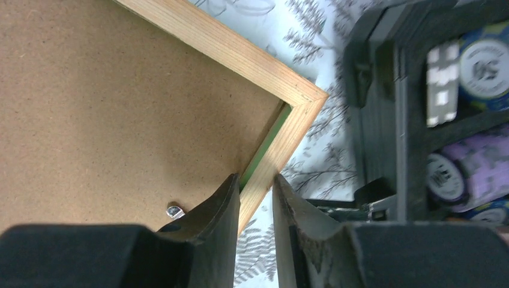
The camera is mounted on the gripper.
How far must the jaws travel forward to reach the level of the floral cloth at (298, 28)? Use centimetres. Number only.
5.6

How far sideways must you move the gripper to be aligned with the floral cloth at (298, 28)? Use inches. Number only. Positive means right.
0.9

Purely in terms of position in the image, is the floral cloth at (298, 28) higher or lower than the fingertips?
higher

